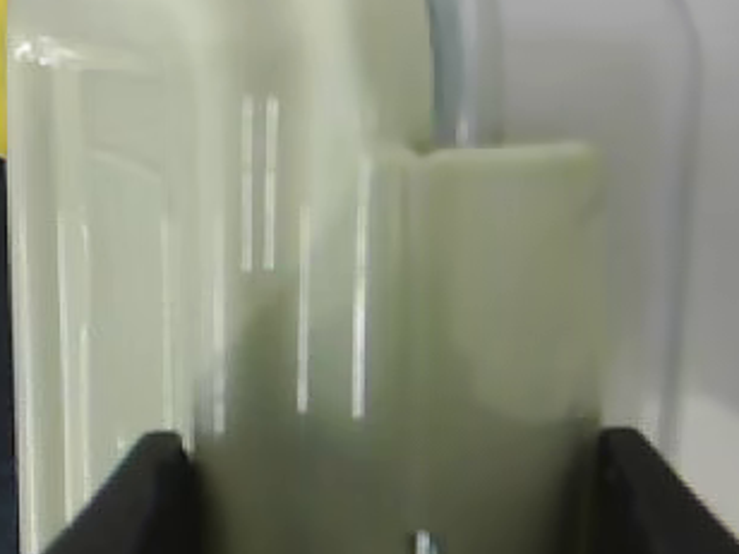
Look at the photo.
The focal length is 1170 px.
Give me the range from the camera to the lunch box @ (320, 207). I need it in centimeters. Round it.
10 centimeters.
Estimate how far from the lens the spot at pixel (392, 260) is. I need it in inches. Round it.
4 inches.
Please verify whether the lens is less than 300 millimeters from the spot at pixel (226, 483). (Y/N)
Y.
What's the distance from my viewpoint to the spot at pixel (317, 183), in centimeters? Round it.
10 centimeters.
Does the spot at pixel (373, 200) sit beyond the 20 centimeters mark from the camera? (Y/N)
N.
